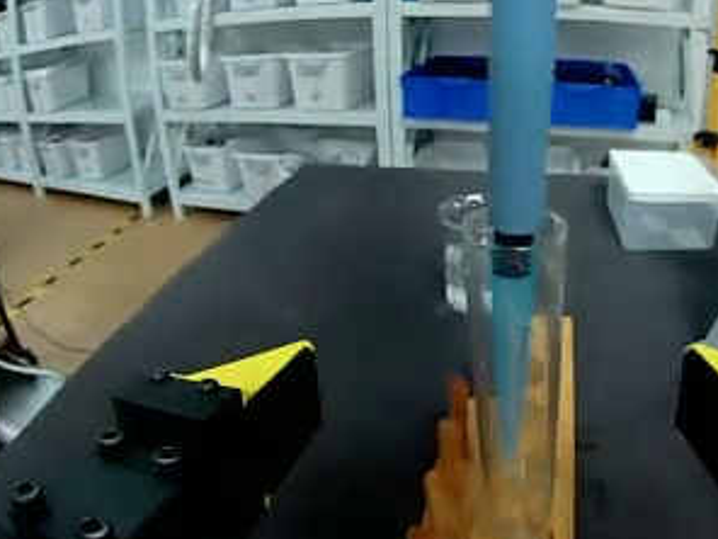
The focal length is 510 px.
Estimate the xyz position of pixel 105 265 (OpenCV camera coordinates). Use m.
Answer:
(-1.182, 0.038, 2.165)

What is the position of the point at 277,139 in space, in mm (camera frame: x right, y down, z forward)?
(-398, -589, 2353)

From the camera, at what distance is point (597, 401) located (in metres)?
0.30

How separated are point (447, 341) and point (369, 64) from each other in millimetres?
1823

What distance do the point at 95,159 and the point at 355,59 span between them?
175.6 cm

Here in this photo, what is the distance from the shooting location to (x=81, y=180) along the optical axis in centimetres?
278.0

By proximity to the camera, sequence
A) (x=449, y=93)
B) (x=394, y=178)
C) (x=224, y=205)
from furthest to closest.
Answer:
(x=224, y=205), (x=449, y=93), (x=394, y=178)

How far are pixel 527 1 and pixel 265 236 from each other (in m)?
0.52

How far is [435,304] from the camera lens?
429 millimetres

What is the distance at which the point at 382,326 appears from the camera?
0.41 metres

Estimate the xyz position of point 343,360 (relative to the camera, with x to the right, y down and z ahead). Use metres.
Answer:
(-0.014, 0.068, 0.383)

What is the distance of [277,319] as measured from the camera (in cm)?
43.5

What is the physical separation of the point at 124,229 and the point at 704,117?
2644mm

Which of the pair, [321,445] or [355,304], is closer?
[321,445]

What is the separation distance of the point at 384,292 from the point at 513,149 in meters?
0.38

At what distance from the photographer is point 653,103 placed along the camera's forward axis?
5.037 feet

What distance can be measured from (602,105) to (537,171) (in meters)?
1.68

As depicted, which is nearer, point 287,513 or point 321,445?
point 287,513

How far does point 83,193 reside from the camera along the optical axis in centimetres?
298.2

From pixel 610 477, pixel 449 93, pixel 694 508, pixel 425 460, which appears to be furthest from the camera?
pixel 449 93

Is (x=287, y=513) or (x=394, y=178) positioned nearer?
(x=287, y=513)

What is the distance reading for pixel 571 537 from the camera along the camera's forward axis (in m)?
0.15

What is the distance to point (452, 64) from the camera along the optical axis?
207.2 centimetres
